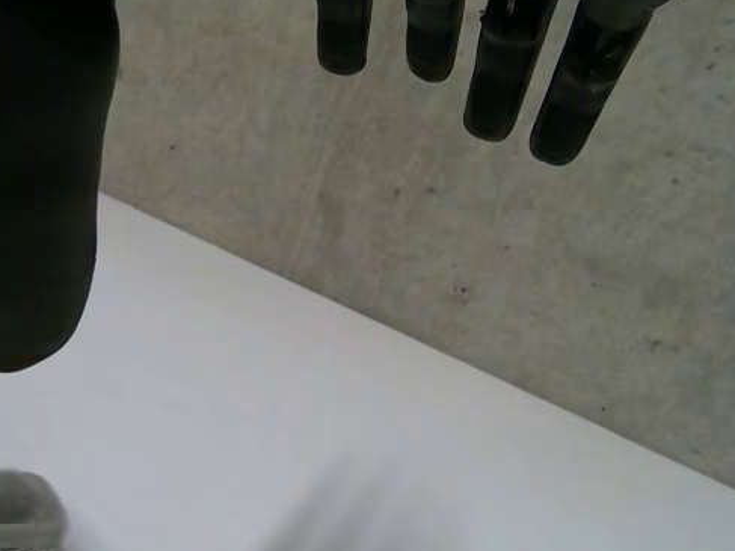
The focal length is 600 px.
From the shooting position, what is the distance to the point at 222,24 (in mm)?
720

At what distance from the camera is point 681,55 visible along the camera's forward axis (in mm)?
581

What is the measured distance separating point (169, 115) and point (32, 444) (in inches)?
20.85

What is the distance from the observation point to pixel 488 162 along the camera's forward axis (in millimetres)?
652

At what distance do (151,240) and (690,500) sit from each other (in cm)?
62.9

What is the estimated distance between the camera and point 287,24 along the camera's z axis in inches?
27.34

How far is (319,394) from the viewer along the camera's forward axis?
510mm

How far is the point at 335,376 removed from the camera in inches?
21.57

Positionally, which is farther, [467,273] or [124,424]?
[467,273]

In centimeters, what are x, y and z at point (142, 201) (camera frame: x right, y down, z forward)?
(-31.1, -10.2, 80.1)

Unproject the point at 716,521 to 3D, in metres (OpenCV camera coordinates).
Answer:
(0.311, 0.221, 0.554)

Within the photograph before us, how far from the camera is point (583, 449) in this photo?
1.951ft

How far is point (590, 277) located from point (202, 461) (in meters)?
0.44

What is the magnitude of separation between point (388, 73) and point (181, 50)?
278 mm

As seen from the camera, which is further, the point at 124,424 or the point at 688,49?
the point at 688,49

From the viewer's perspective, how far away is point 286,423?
1.497 feet

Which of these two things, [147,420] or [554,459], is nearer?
[147,420]

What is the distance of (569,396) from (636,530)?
0.19 m

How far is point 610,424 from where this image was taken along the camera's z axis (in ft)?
2.17

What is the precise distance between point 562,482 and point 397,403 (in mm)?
154

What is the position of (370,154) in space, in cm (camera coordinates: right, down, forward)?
(0.3, -13.9, 69.1)
